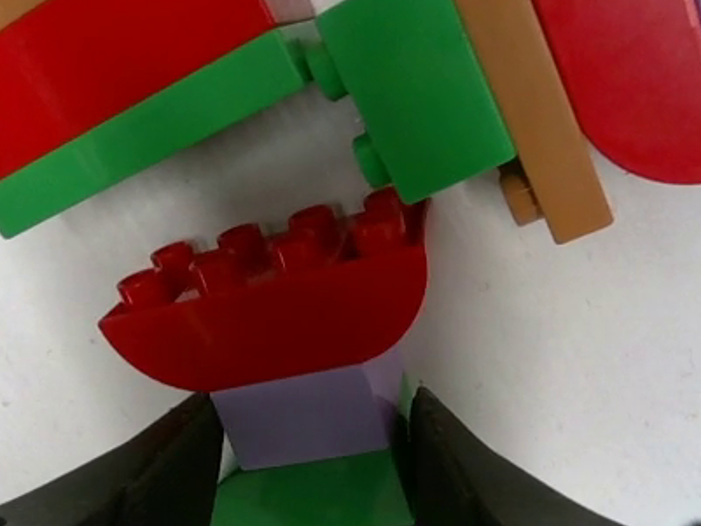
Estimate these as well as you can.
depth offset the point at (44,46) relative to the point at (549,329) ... -3.8 centimetres
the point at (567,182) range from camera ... 10.5 centimetres
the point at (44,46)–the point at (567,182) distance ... 8.5 centimetres
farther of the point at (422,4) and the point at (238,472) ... the point at (238,472)
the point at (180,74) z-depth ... 10.9 centimetres
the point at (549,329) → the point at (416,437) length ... 4.1 centimetres
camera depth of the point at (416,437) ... 13.0 centimetres
